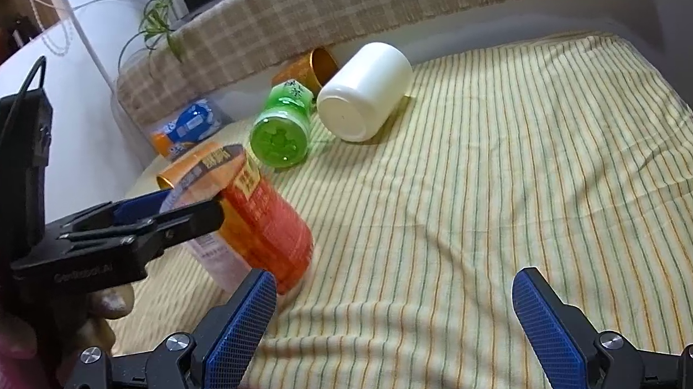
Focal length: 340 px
Need the white cup seen at (355,101)'s length.
Answer:
111 mm
Does the white cup seen at (355,101) measure wider than 30 mm across? Reply YES or NO.
Answer:
YES
